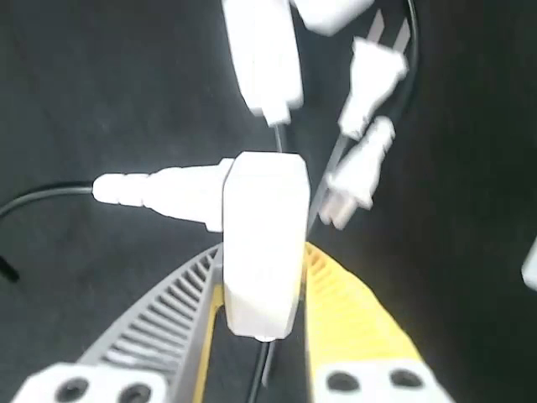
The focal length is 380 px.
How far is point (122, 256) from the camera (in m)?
0.206
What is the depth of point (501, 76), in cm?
17.6
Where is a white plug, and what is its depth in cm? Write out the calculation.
Position in the image: (353, 182)
Opposite edges: (338, 165), (378, 178)
Apparent size = sqrt((378 - 338)^2 + (178 - 165)^2) = 42 px
Actual size: about 2.0 cm
Depth = focal length * actual size / apparent size = 380 * 2.0 / 42 = 18.1 cm
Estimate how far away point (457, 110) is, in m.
0.179
